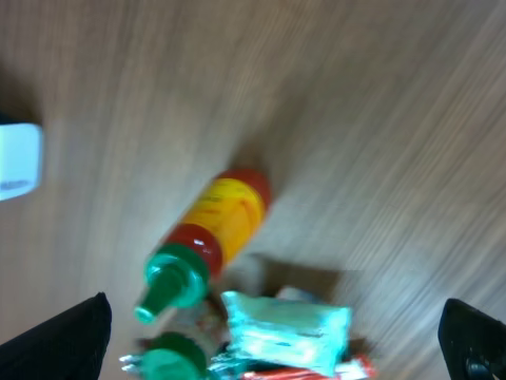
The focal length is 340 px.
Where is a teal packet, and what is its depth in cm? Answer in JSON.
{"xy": [289, 333], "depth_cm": 32.0}
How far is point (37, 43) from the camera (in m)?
0.343
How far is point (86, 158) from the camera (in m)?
0.379
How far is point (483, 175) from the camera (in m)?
0.288
